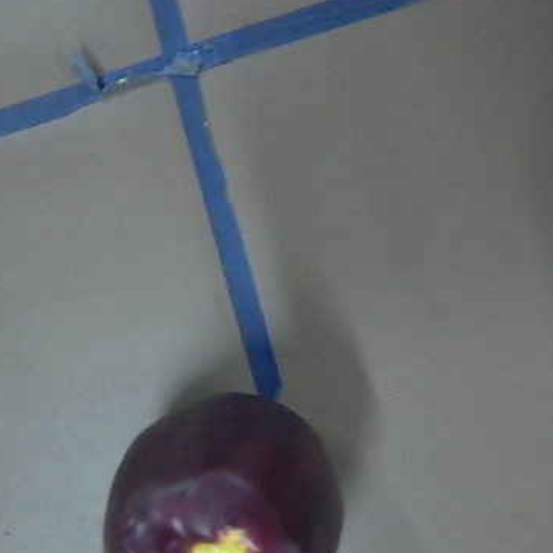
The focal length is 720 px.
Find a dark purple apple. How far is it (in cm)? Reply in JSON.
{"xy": [223, 524], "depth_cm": 20.4}
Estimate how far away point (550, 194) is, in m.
0.246
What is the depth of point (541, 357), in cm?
25.2
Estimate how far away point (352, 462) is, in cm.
26.2
